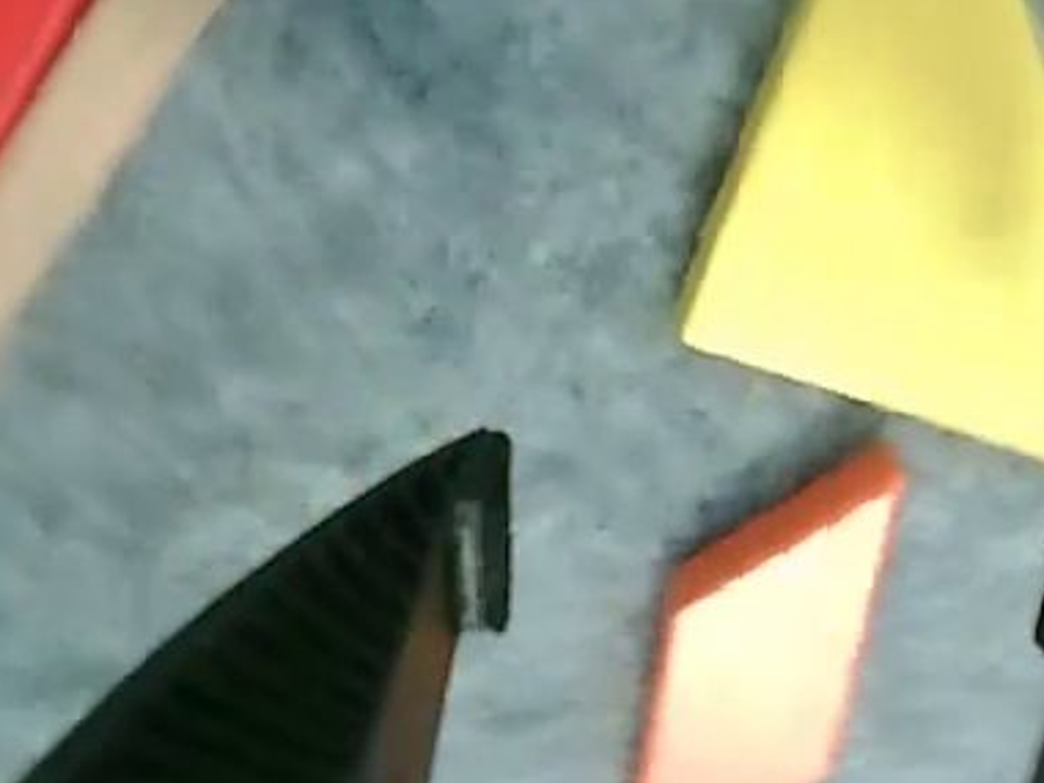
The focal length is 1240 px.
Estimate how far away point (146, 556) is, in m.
0.163
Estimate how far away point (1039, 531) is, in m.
0.163
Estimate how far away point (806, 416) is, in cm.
15.7
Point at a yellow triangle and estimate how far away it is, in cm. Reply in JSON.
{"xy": [935, 168], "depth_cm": 13.8}
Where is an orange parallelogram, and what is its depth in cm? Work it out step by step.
Position in the image: (762, 657)
Edges: (659, 635), (856, 683)
Apparent span = √((856 - 659)² + (683 - 635)²) = 203 px
Real span ≈ 2.7 cm
Depth = focal length × real span / apparent span = 1240 × 2.7 / 203 = 16.5 cm
